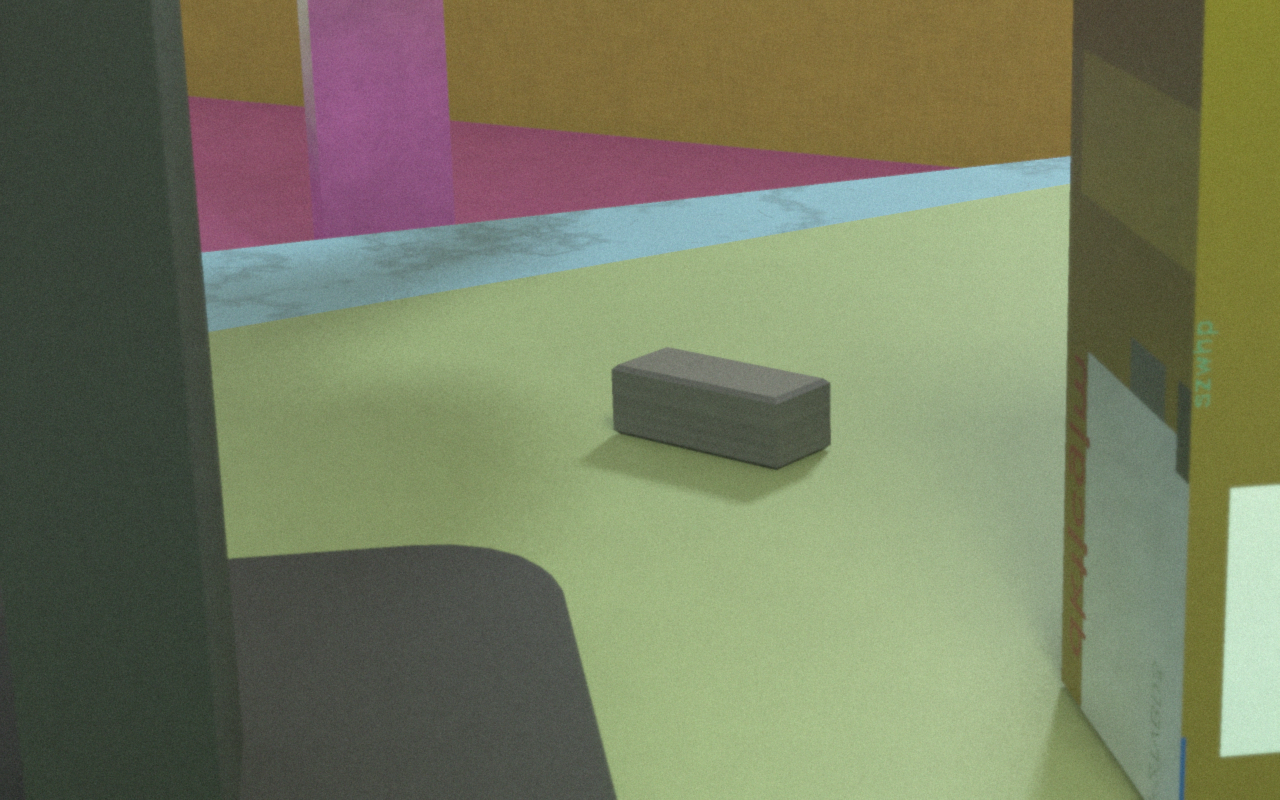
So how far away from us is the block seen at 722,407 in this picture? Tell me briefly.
Approximately 536 millimetres.
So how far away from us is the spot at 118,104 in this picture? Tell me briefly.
Approximately 303 millimetres.
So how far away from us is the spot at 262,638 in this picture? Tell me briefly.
Approximately 426 millimetres.
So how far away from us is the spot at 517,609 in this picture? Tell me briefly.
Approximately 435 millimetres.
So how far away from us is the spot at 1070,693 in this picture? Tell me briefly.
Approximately 418 millimetres.
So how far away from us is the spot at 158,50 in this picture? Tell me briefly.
Approximately 306 millimetres.
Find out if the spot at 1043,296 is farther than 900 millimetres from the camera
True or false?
False
